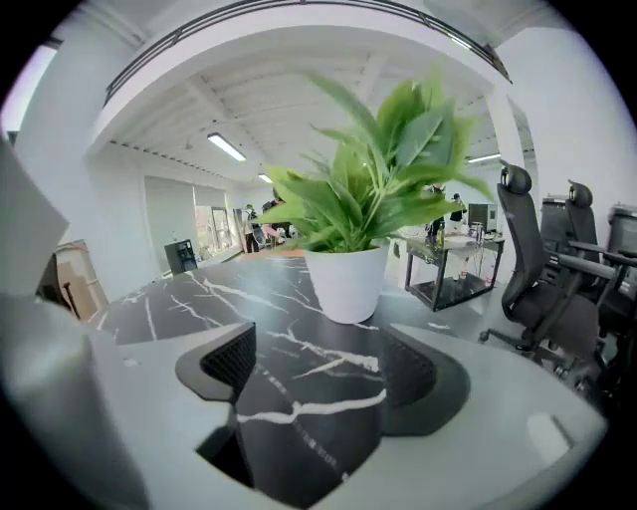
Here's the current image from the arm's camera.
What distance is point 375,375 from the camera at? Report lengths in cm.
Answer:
I'd say 11.5 centimeters.
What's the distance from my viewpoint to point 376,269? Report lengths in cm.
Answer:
Depth: 17.3 centimeters.
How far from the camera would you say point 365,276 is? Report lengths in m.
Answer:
The depth is 0.170 meters.
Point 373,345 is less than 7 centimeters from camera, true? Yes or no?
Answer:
no
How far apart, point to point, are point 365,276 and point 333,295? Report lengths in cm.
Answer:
4.6 centimeters or so.
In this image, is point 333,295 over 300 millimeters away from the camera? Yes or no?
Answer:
no
